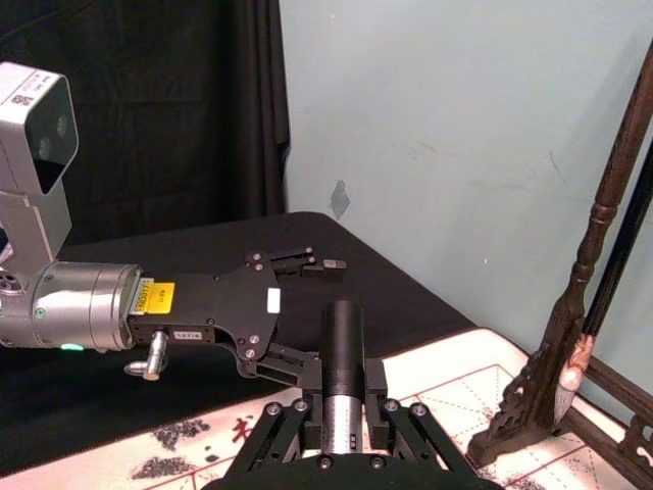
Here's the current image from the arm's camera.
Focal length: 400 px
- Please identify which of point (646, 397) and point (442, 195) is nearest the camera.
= point (646, 397)
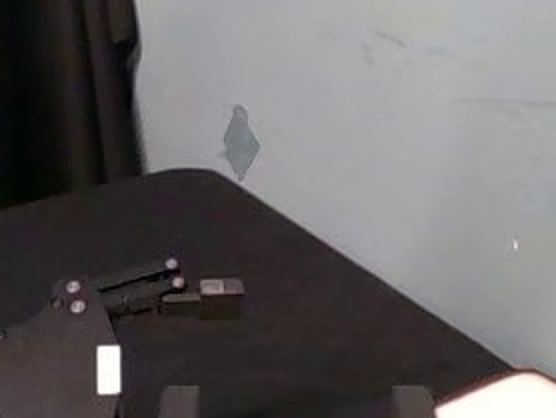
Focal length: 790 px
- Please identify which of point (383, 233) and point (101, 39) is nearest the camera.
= point (383, 233)
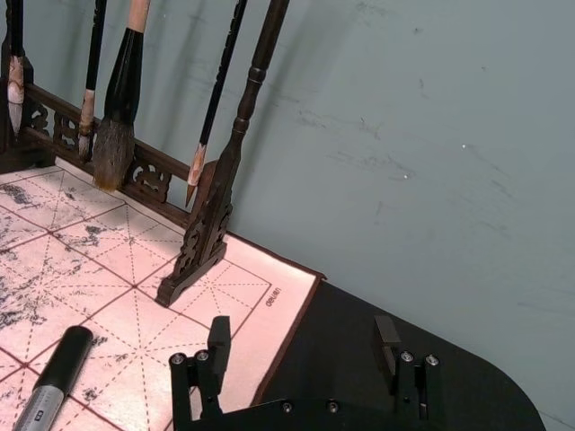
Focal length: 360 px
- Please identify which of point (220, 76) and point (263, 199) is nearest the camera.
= point (220, 76)
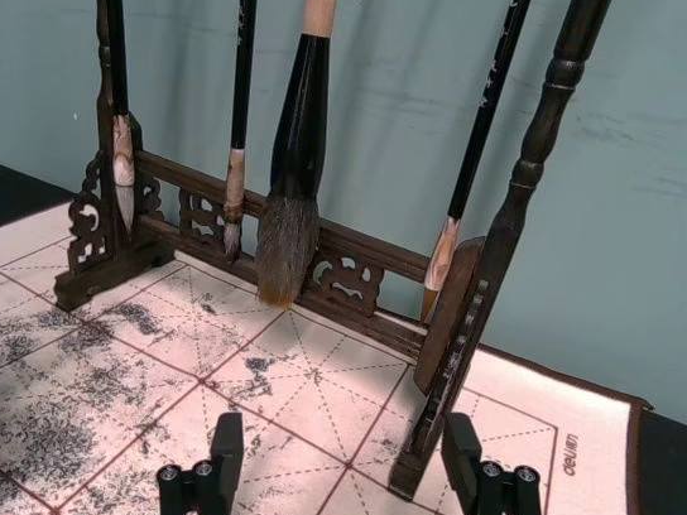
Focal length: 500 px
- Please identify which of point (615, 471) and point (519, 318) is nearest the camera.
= point (615, 471)
